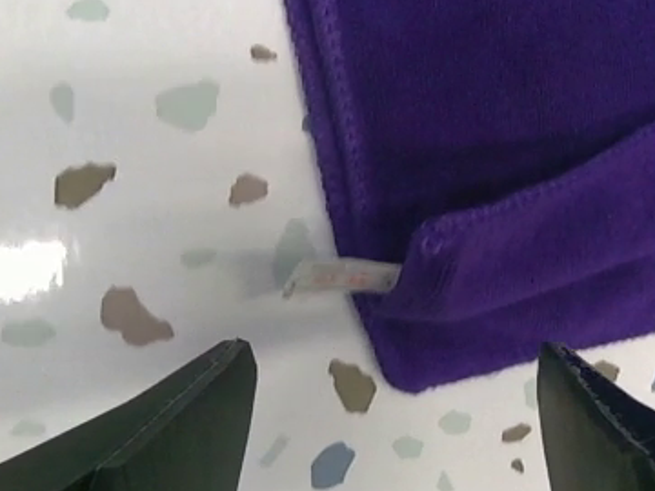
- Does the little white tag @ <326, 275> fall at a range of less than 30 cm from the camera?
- yes
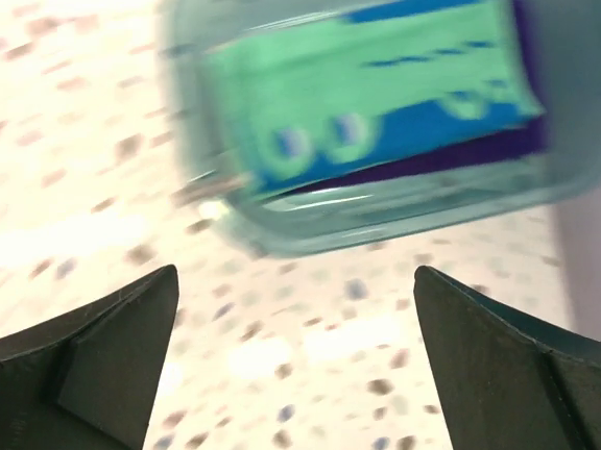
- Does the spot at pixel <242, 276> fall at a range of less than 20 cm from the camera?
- no
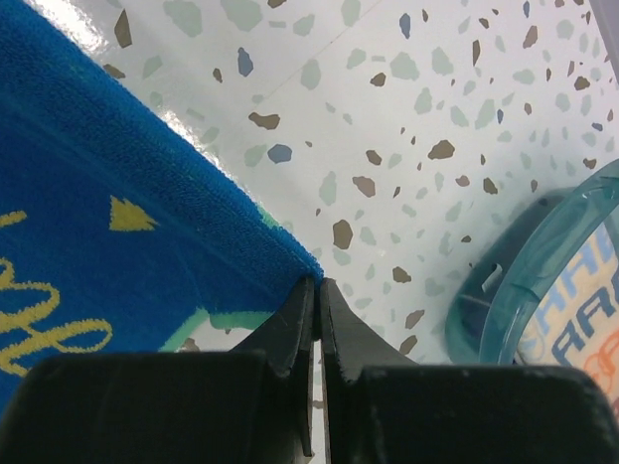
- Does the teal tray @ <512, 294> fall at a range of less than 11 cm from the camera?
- no
